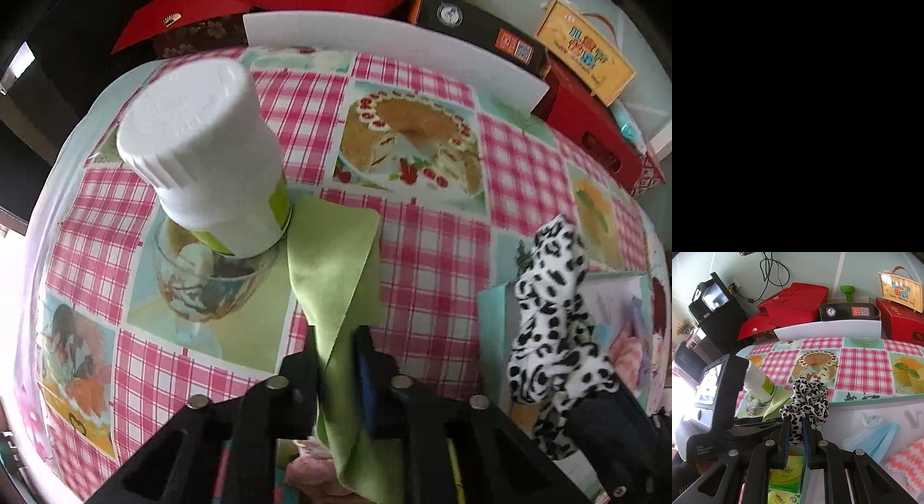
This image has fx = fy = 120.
camera range to the black-and-white scrunchie at pixel (x=808, y=401): 5.4 in
viewer distance to the point at (x=768, y=459): 2.3 in
sensor-to-point at (x=726, y=401) distance: 3.6 in
